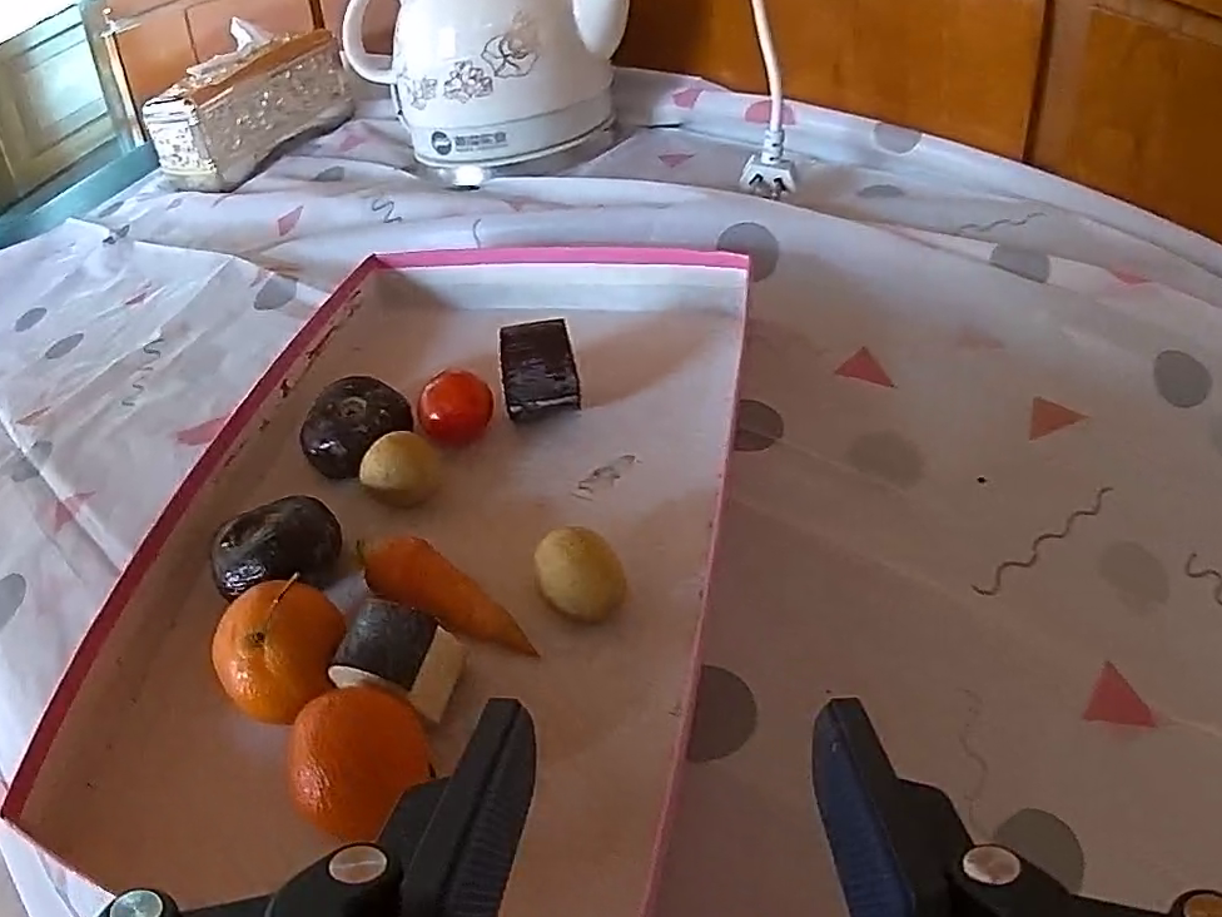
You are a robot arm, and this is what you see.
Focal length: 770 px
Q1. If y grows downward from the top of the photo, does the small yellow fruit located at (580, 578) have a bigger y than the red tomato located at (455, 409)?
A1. yes

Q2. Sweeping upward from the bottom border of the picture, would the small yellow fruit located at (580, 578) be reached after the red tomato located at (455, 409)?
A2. no

